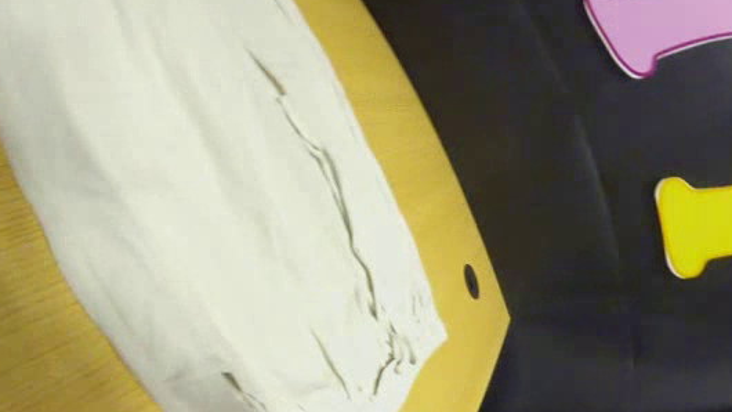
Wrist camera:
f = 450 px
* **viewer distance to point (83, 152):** 18.6 centimeters
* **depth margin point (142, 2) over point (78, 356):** 10.9 centimeters
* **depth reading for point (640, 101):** 52.8 centimeters
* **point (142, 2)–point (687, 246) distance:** 72.7 centimeters
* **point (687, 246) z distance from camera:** 53.8 centimeters
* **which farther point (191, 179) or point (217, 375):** point (191, 179)
